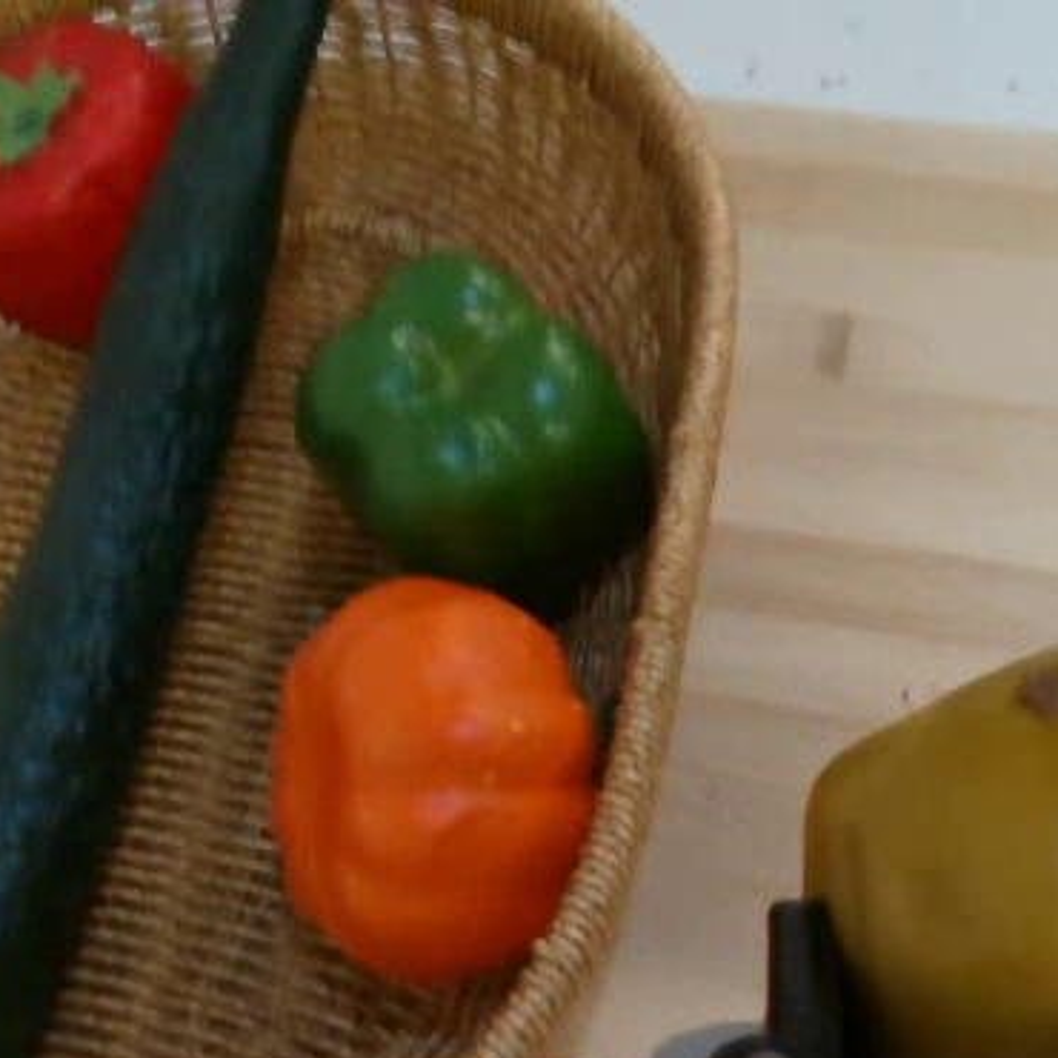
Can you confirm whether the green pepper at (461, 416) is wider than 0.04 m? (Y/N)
Y.
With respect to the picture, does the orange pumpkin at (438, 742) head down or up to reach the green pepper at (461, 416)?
up
